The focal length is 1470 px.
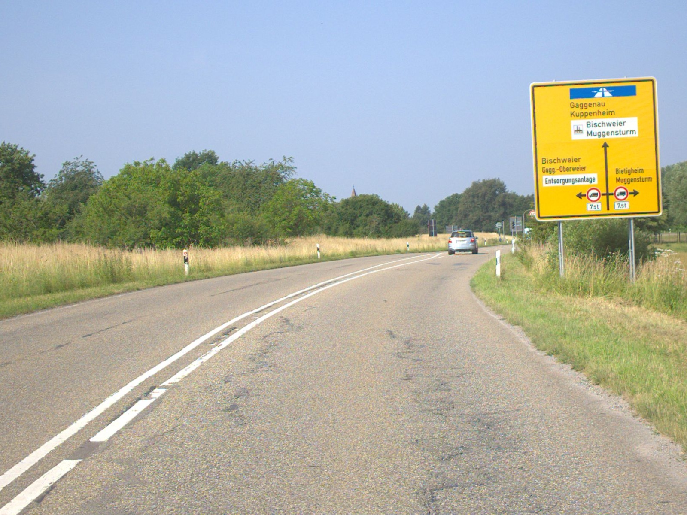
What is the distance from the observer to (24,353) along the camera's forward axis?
17.9m

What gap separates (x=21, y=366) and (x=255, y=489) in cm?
819

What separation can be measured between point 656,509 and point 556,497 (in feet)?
2.24

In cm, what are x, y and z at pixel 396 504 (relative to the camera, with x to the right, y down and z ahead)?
(29, 135, 808)

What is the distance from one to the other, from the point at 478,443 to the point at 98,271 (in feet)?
101

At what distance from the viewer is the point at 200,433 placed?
10795 mm

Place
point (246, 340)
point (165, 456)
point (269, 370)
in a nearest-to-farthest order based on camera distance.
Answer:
point (165, 456), point (269, 370), point (246, 340)

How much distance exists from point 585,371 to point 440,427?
3937mm

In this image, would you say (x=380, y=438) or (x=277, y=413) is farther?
(x=277, y=413)

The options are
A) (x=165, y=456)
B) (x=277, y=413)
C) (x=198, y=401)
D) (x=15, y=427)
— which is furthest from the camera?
(x=198, y=401)

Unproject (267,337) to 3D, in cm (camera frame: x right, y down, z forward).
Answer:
(-105, 110, 2030)

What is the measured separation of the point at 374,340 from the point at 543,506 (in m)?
11.4

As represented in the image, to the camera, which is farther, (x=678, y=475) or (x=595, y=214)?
(x=595, y=214)

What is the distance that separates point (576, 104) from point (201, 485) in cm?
2888

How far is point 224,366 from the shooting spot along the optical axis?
16.1 meters

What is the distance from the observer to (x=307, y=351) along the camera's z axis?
18165 millimetres

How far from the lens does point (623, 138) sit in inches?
1429

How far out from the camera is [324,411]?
12127 millimetres

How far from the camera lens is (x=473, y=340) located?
1983cm

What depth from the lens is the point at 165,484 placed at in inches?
347

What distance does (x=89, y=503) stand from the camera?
26.7 feet

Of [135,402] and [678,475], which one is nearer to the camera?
[678,475]

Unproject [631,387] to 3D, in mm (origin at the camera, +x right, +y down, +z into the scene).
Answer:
(2524, 1131, 12873)
